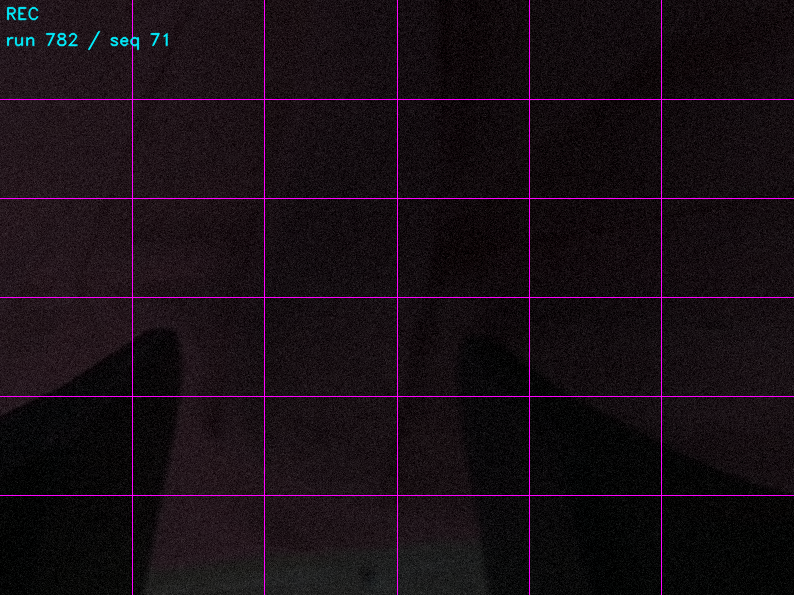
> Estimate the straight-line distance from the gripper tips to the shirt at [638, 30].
approx. 8.1 cm
